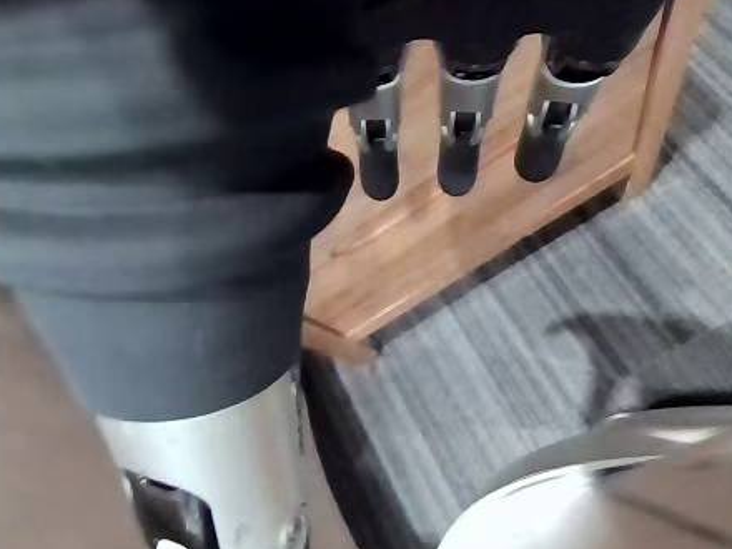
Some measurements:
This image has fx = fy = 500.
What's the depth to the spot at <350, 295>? 484mm or so.
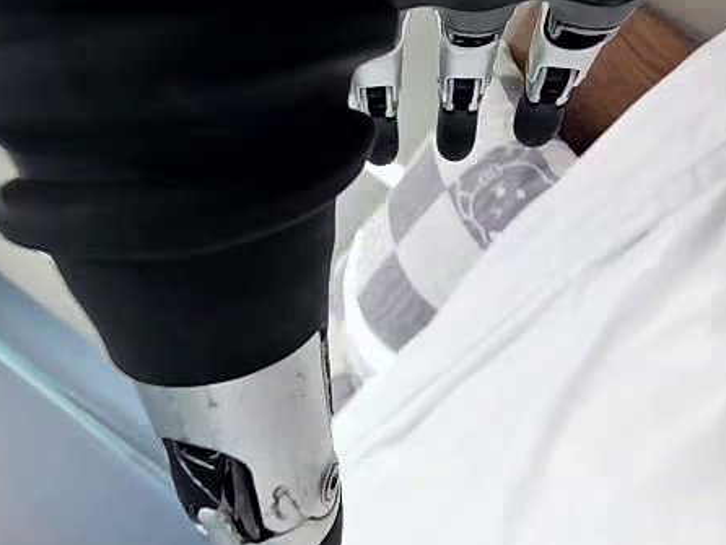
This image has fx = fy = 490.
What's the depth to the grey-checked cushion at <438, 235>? 755mm or so.
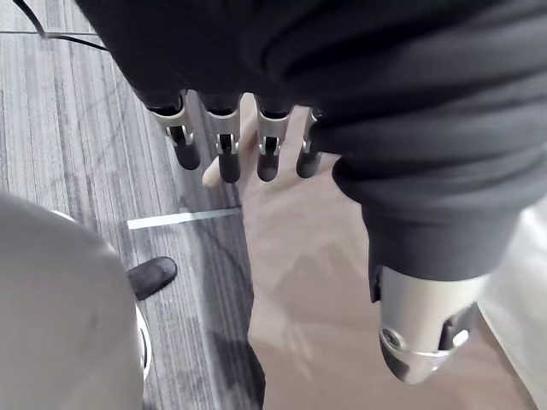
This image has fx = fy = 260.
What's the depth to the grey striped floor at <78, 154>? 564mm or so.
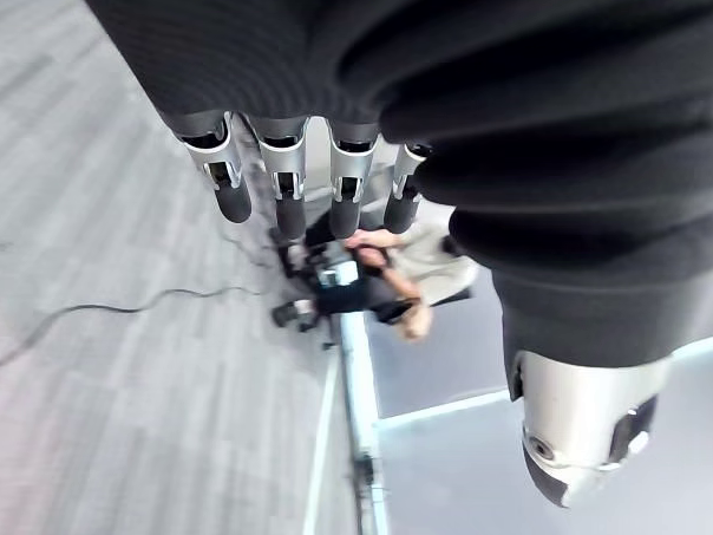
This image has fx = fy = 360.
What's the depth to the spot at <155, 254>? 926mm or so.
